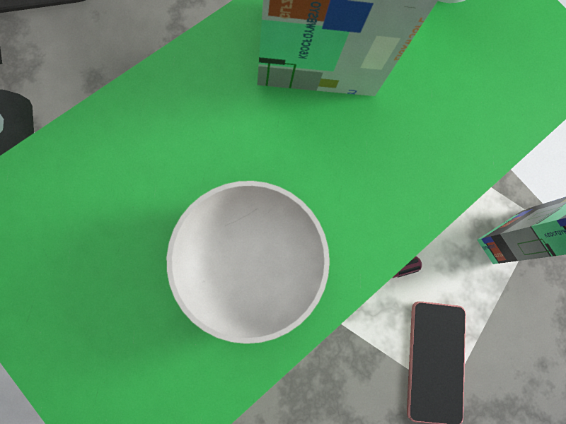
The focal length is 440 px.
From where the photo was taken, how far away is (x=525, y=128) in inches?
12.67

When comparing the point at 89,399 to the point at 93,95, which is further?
the point at 93,95

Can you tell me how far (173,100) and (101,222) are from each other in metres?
0.096

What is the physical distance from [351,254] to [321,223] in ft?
0.093

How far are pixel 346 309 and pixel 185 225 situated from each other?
0.382ft

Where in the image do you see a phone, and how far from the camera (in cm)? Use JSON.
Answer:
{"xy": [436, 363], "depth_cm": 56.4}

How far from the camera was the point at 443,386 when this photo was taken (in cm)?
55.9

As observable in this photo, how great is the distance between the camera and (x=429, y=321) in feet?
1.882

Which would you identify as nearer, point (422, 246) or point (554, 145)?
point (422, 246)

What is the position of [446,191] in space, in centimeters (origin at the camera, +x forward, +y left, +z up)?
(30.6, -11.5, 1.4)

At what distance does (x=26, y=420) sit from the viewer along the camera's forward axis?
3.790 feet

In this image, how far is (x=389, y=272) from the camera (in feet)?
0.956

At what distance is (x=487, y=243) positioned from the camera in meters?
0.590

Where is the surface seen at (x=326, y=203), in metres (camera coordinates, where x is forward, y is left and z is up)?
(0.297, -0.030, 0.006)

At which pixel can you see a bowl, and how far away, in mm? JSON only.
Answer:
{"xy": [247, 261], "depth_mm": 280}

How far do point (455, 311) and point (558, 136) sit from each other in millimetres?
1194

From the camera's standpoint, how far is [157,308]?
27.3 centimetres

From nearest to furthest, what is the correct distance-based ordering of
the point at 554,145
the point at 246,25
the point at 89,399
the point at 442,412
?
the point at 89,399, the point at 246,25, the point at 442,412, the point at 554,145

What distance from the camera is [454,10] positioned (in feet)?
1.102
